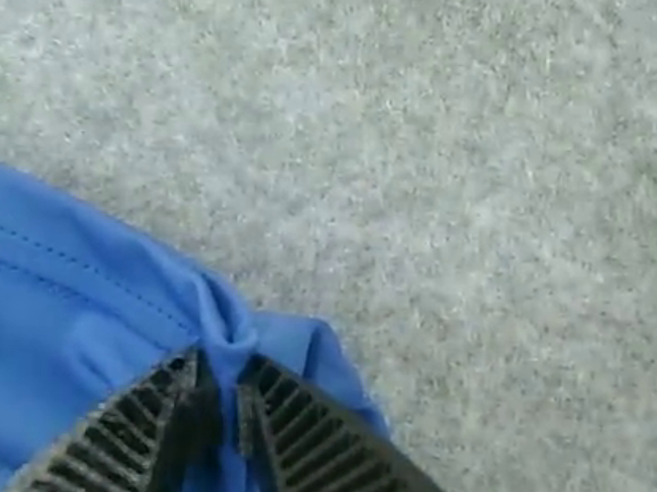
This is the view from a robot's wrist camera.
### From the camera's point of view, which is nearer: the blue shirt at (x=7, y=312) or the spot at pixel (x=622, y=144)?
blue shirt at (x=7, y=312)

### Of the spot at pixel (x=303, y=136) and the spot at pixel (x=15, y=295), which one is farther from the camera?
spot at pixel (x=303, y=136)

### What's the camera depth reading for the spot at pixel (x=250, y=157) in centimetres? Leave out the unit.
16.8

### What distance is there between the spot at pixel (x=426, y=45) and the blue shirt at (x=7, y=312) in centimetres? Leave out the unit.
11.7

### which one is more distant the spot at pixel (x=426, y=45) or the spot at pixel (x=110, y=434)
spot at pixel (x=426, y=45)

